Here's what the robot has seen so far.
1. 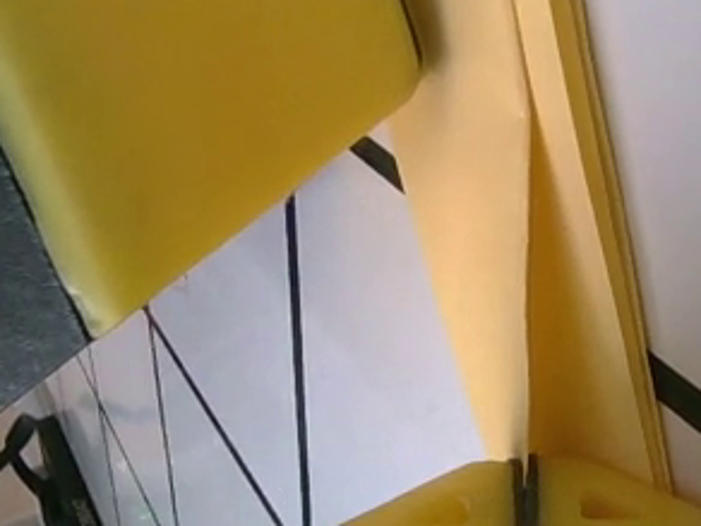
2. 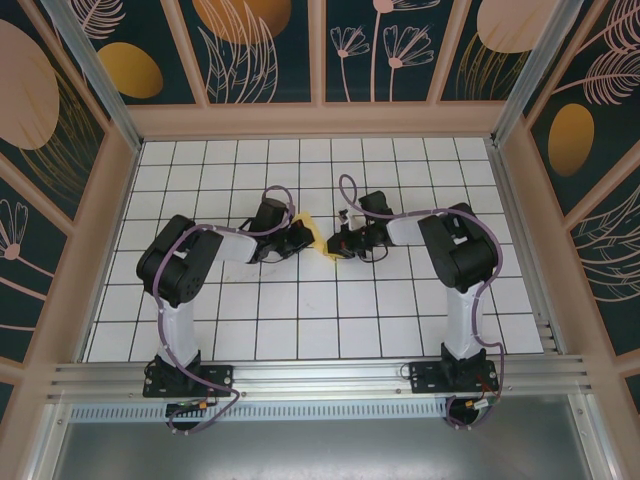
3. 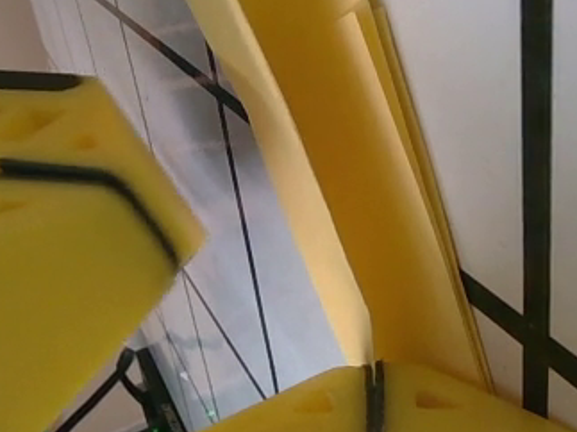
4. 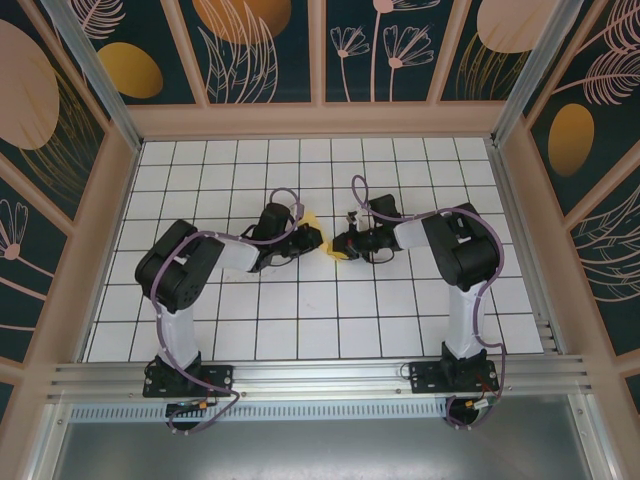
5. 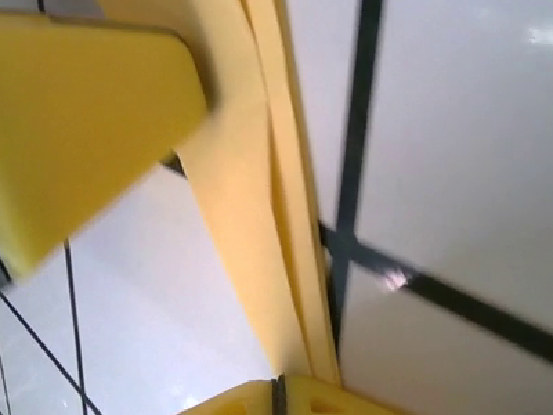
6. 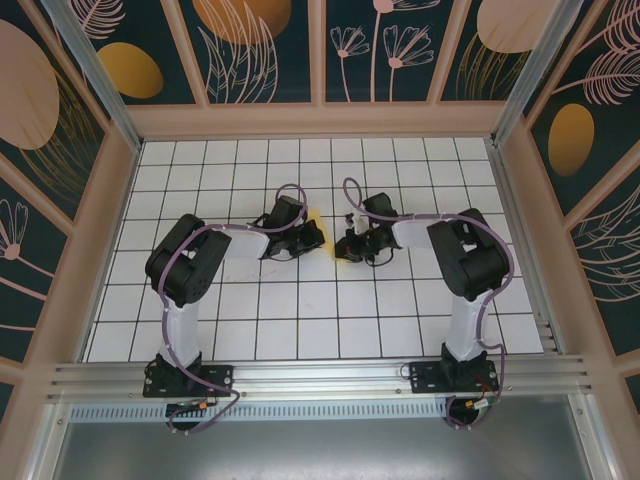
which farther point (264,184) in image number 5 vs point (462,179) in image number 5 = point (264,184) in image number 5
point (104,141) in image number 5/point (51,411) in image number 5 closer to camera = point (104,141) in image number 5
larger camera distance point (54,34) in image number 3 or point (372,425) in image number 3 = point (54,34) in image number 3
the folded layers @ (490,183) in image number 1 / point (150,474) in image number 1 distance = 0.26 metres
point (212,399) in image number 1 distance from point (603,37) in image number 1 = 0.17 metres
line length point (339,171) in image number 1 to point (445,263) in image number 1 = 0.03 metres
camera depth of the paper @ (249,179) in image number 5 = 0.09 metres
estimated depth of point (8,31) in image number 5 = 0.06 metres
